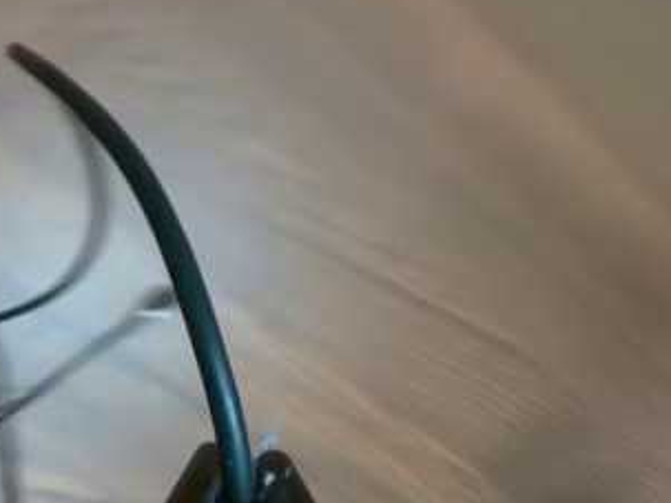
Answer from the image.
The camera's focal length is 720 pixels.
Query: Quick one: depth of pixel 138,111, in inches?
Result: 20.1 in from the camera.
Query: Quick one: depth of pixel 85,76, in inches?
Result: 19.2 in from the camera.
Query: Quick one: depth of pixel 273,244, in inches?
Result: 22.3 in from the camera.
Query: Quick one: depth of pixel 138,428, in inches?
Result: 19.7 in from the camera.
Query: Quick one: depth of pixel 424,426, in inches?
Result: 25.2 in from the camera.
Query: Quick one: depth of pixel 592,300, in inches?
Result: 30.0 in from the camera.
